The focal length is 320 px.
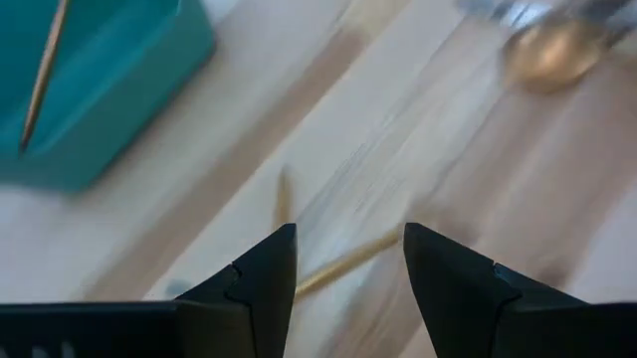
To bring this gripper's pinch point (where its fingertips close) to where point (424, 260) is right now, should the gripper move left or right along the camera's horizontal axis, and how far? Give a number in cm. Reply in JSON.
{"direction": "right", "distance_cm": 1.8}

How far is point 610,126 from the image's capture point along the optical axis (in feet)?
0.588

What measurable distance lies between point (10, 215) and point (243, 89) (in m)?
0.197

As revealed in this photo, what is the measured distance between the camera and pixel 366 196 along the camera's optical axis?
0.191 m

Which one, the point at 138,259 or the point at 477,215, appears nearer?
the point at 477,215

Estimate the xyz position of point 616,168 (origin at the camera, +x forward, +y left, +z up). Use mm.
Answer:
(170, -157, 7)

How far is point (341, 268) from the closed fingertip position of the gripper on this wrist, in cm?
7.3

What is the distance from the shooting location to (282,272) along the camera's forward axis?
8.0 centimetres

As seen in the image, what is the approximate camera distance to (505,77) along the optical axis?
204 millimetres

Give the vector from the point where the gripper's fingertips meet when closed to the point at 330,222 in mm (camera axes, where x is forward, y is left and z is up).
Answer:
(80, 5, -4)

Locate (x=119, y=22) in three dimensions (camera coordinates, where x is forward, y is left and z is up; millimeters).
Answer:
(291, 184, 146)

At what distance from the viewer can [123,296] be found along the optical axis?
195mm

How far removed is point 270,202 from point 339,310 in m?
0.076

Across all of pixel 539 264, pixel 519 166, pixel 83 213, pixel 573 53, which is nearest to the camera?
pixel 539 264

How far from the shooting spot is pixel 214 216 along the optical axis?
0.674 feet

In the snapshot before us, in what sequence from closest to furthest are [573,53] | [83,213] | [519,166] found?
[519,166]
[573,53]
[83,213]

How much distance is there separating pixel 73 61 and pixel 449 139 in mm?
319

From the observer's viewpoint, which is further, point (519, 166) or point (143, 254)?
point (143, 254)

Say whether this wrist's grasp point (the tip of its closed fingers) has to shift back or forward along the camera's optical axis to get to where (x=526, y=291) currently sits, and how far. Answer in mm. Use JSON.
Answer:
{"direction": "back", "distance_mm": 48}

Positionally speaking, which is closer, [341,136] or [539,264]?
[539,264]

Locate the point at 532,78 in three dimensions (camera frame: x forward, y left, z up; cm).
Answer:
(20.0, -13.2, 6.5)

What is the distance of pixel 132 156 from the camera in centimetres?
23.8

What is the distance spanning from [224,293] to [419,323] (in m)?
0.129

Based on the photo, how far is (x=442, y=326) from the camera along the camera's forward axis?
0.080m

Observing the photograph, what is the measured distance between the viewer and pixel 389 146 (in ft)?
0.659

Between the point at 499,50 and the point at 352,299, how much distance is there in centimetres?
18.7

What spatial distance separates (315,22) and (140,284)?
0.226 meters
